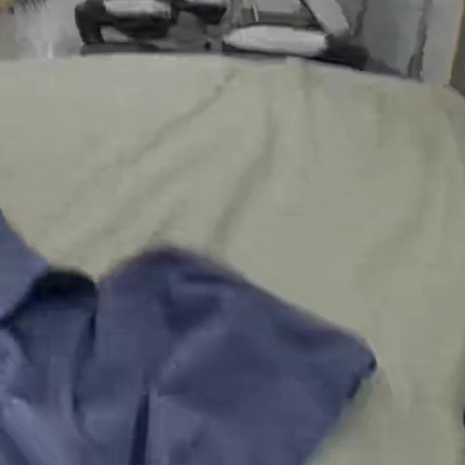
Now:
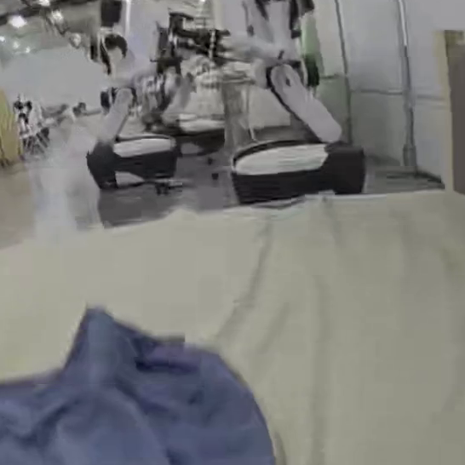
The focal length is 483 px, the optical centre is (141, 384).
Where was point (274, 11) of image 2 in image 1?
out of view
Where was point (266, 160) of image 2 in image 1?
[261, 36]
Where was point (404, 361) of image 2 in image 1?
[348, 200]
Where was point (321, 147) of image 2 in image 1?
[323, 35]
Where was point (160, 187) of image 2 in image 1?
[146, 48]
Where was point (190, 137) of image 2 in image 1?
[190, 8]
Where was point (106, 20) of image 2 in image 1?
out of view
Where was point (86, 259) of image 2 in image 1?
[32, 78]
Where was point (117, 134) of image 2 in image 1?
out of view
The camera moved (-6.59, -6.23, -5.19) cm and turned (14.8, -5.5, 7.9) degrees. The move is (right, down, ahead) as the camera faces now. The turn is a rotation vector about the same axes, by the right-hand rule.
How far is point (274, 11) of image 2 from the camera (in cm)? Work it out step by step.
Match in image 1: out of view, so can't triangulate
Estimated depth: about 175.4 cm
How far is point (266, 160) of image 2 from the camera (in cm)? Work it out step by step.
Match in image 1: (261, 36)
Lens distortion: too large to triangulate
Estimated depth: about 222.6 cm
